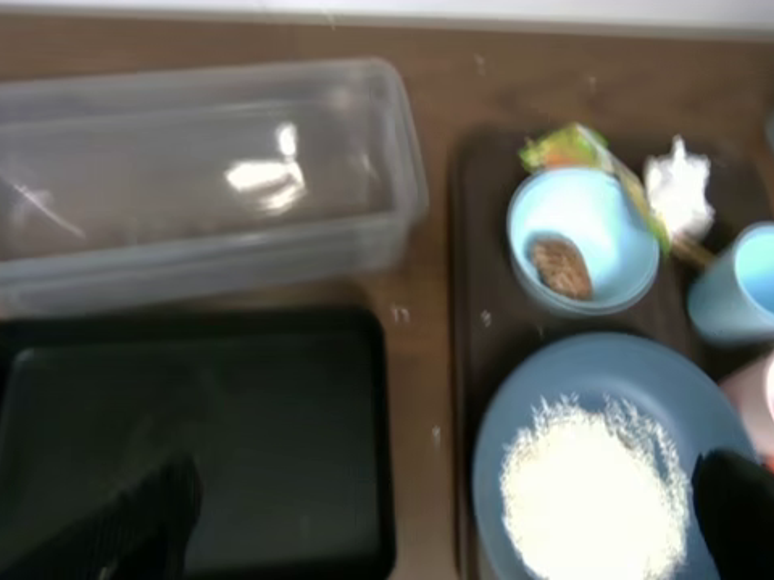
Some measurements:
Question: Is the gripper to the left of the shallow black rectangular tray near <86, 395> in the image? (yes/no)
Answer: no

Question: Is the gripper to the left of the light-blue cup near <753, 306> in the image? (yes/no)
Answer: yes

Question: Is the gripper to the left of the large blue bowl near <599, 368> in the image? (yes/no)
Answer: yes

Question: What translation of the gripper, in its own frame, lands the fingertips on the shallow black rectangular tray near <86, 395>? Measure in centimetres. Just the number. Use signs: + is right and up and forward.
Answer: -25, -15, 22

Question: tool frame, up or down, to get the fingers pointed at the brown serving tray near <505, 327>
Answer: down

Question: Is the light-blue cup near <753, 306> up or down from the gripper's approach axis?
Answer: down

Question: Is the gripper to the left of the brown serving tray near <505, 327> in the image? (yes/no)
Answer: yes

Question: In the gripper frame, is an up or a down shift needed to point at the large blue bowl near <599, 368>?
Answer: down

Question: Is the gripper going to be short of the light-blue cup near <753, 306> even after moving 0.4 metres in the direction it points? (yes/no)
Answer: no

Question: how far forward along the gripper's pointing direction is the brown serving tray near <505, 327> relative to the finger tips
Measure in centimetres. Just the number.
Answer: 29

